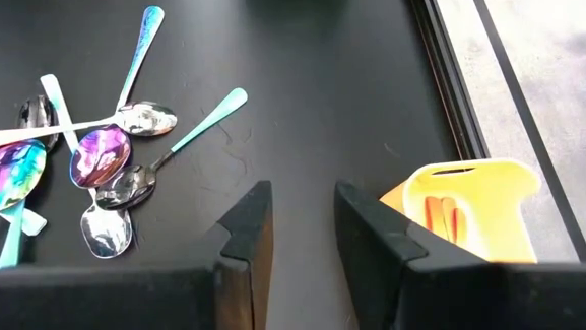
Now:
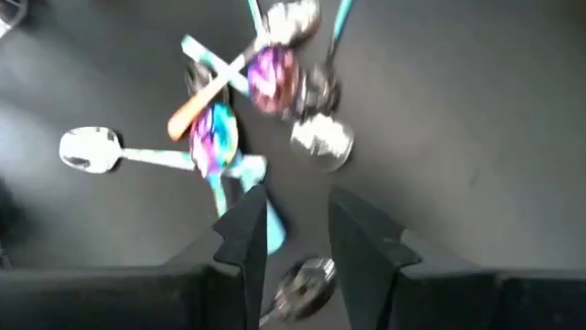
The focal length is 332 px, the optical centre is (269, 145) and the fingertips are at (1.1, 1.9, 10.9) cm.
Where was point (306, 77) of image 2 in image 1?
[127, 171]
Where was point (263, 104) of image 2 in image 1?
[78, 170]
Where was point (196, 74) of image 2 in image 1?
[33, 113]
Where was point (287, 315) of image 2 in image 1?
out of view
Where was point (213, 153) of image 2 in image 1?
[1, 186]
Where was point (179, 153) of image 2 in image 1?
out of view
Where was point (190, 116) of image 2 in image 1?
[5, 140]
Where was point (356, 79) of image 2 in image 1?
[166, 198]
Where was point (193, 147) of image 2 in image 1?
out of view
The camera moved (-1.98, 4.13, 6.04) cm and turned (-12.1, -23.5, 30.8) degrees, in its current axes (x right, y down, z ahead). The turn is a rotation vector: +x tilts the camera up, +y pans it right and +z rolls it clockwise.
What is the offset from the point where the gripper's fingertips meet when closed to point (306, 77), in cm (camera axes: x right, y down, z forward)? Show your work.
In image 1: (127, 171)
Lens distortion: small
With the camera's turn undone = (127, 171) rotated by (12.1, 23.5, -30.8) degrees = (278, 133)
Shift in y = 133 − 77 = 56 px
Pixels from centre = 133 − 145 = -12 px
Depth = (focal length × move down − pixels from centre × move ahead) / shift = (332 × 4.13 − (-12) × 6.04) / 56 = (1371.16 − (-72.48)) / 56 = 1443.64 / 56 = 25.8 cm
Right of the camera = (x − centre x) × depth / focal length = (306 − 269) × 25.8 / 332 = 2.9 cm
Down from the camera = (y − centre y) × depth / focal length = (77 − 145) × 25.8 / 332 = -5.3 cm
Offset = (right, down, depth) − fingertips = (2.9, -5.3, 25.8) − (1.1, 1.9, 10.9) = (1.8, -7.2, 14.9) cm
Is that point where the fingertips would close? no
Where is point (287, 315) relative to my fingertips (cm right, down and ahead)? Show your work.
In image 1: out of view, so can't triangulate
Estimated depth ≈ 24.7 cm
Right of the camera ≈ 1.4 cm
Down from the camera ≈ 12.8 cm
Offset = (right, down, depth) − fingertips = (1.4, 12.8, 24.7) − (1.1, 1.9, 10.9) = (0.3, 10.9, 13.8) cm
Is that point where the fingertips would close? no
